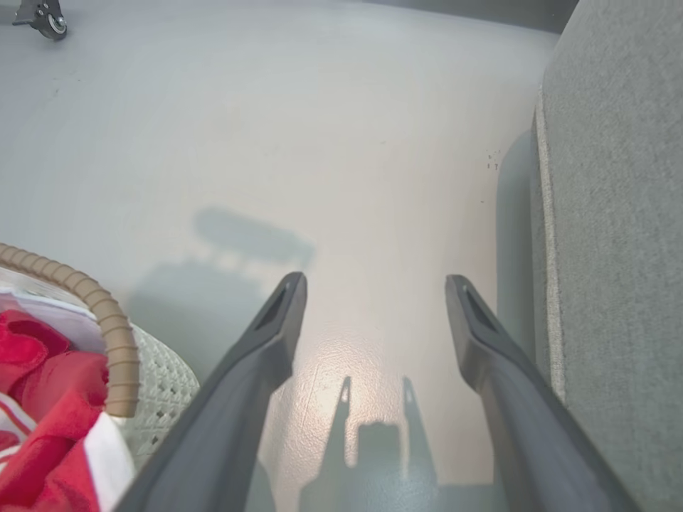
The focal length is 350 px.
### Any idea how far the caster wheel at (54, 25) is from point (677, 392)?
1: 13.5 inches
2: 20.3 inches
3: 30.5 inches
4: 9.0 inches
3

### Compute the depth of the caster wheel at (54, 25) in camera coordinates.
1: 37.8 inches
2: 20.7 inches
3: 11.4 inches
2

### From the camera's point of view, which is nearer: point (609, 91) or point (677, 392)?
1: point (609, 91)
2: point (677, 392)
2

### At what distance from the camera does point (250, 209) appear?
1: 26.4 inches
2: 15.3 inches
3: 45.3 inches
2

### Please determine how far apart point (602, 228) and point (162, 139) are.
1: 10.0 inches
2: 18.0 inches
2

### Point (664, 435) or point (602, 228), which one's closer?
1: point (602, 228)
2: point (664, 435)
2

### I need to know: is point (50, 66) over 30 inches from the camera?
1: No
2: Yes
1

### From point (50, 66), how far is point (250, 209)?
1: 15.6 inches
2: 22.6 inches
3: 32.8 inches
1

